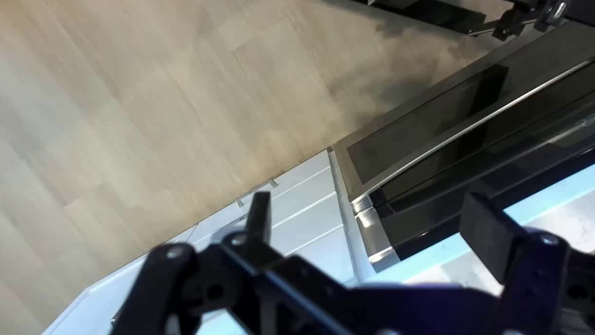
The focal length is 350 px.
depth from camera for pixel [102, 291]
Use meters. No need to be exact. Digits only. 1.3
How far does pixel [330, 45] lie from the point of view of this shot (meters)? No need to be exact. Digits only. 1.3
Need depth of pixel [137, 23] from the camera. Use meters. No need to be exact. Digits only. 1.3
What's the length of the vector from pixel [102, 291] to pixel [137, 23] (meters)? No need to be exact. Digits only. 1.0
